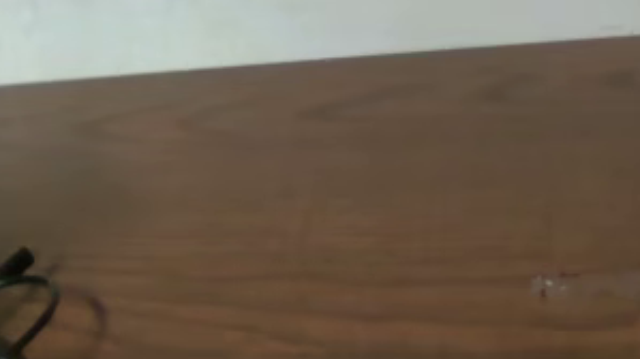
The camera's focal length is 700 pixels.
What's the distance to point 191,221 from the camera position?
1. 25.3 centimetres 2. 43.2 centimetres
2
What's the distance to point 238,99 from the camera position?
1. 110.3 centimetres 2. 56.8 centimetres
2
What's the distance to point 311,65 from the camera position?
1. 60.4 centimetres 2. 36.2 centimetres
1
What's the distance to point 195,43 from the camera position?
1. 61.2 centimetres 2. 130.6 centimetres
1
